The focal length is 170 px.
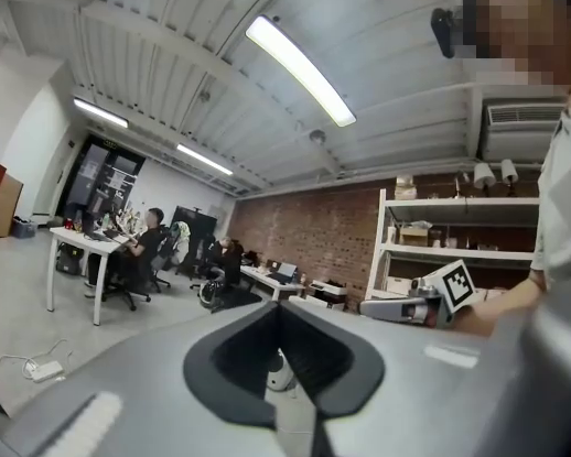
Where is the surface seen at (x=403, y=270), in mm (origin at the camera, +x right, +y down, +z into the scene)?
(1386, 496, 1716)

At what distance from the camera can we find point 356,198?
8.053 ft

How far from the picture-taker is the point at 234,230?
183.43 inches

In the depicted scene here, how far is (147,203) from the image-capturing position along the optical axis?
132.47 inches

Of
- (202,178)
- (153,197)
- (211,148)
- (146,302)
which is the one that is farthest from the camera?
(202,178)

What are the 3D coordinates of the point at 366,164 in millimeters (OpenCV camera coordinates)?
(1366, -1054, 2537)

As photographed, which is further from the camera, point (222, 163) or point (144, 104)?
point (222, 163)

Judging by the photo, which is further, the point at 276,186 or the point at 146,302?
the point at 276,186

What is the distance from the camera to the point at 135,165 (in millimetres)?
3123

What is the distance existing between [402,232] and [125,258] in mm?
2839

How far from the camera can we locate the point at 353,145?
2.20 metres

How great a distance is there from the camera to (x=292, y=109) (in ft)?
5.91

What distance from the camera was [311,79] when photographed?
102.9 centimetres

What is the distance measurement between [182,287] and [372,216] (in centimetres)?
348.0

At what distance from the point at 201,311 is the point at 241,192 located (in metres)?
3.56

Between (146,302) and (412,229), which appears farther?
(146,302)

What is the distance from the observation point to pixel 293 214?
3.26m

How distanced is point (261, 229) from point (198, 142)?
234.3 centimetres

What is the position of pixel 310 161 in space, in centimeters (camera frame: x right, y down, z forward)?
(45.6, -120.3, 283.4)

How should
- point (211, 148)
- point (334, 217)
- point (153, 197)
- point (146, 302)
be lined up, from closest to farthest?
point (146, 302) → point (334, 217) → point (211, 148) → point (153, 197)

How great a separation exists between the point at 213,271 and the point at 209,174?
2524mm

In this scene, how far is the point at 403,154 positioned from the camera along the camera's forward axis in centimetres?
202.3

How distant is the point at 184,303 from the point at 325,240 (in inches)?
95.52
